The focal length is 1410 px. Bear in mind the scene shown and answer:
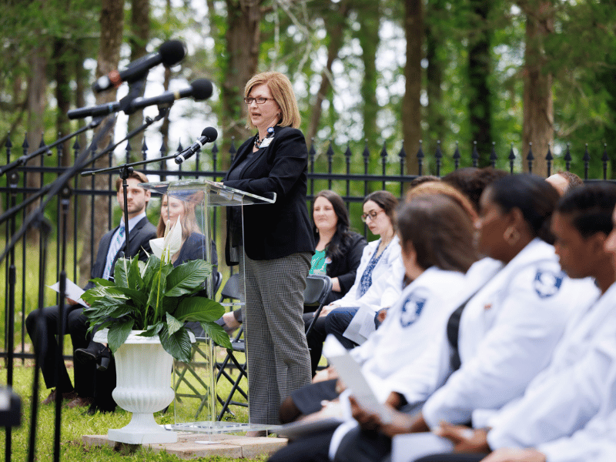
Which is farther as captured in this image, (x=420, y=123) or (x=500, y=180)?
(x=420, y=123)

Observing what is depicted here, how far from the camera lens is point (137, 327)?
7988 millimetres

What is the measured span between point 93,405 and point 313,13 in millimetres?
21128

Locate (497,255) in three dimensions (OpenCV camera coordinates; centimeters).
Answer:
(55, 7, 412)

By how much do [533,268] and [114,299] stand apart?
441cm

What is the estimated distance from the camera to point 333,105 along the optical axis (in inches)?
1447

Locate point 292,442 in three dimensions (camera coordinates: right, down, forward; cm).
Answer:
(-5, 69, 462)

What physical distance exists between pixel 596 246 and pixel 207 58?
113ft

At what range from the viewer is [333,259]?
11.9 metres

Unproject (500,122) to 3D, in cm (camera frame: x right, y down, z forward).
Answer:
(470, -265, 3444)

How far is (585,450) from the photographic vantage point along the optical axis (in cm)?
327

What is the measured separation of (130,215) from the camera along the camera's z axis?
11.2m

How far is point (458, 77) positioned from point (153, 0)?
8317 mm

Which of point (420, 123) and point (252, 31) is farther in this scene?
point (420, 123)

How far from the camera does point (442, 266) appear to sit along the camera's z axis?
4.30m

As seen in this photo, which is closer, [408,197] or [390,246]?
[408,197]

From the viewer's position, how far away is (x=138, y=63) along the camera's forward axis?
5176mm

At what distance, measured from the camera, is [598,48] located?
19547 millimetres

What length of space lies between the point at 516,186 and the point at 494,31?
20.8m

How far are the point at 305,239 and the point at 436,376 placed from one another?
3.84 metres

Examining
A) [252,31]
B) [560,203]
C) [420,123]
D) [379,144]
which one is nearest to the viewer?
[560,203]

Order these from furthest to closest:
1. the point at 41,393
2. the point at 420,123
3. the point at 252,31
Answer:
the point at 420,123
the point at 252,31
the point at 41,393

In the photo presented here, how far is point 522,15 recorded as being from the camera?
21.3m
